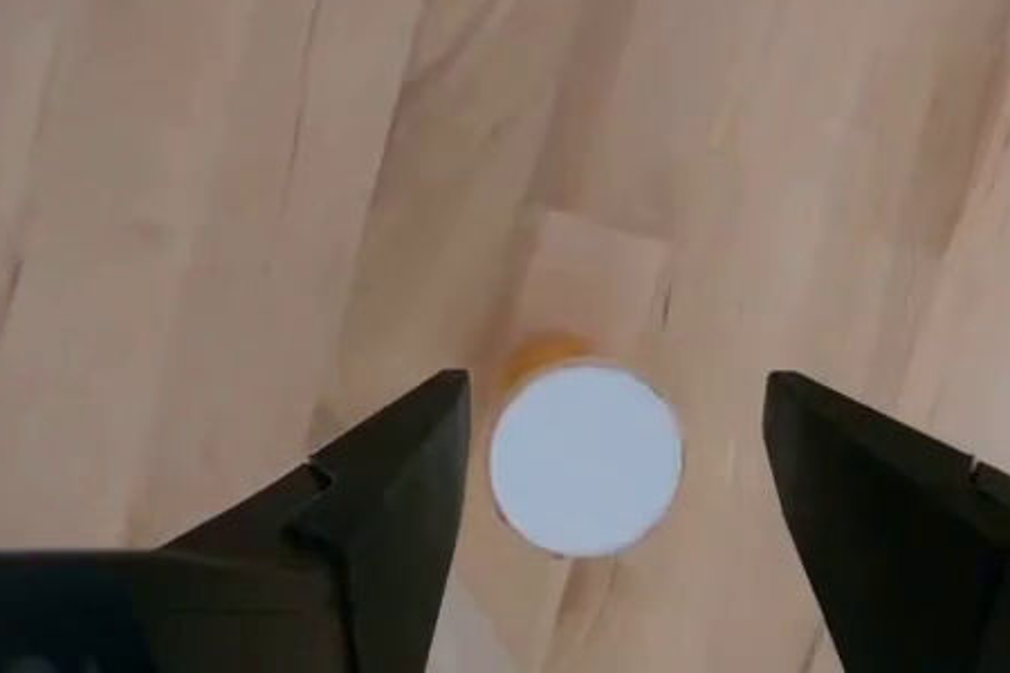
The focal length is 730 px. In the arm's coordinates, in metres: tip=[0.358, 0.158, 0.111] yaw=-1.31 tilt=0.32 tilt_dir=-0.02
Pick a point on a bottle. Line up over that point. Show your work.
Bottle: pixel (586, 458)
Spot straight below the gripper: (558, 315)
Error right in the image ≈ 0.000 m
Error up in the image ≈ -0.026 m
Image right, in the arm's axes = (cos(yaw), sin(yaw)) = (cos(-1.31), sin(-1.31)) = (0.258, -0.966)
Image up, in the arm's axes = (-sin(yaw), cos(yaw)) = (0.966, 0.258)
Move = error right · image right + error up · image up = 0.000 · (0.258, -0.966) + (-0.026) · (0.966, 0.258) = (-0.025, -0.007) m
New position = tip + move = (0.358, 0.158) + (-0.025, -0.007) = (0.333, 0.151) m
Distance to move = √((-0.025)² + (-0.007)²) = 0.026 m
Lined up already (within 0.02 m)? 0.026 ≥ 0.02, so no
